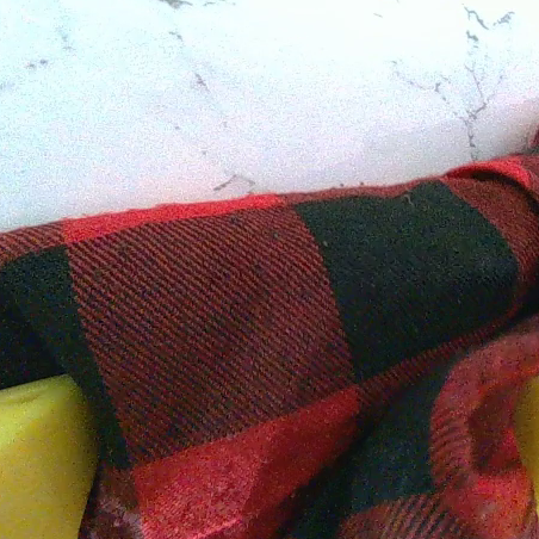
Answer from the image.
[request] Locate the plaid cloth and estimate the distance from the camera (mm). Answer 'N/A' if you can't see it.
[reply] (282,292), 83 mm
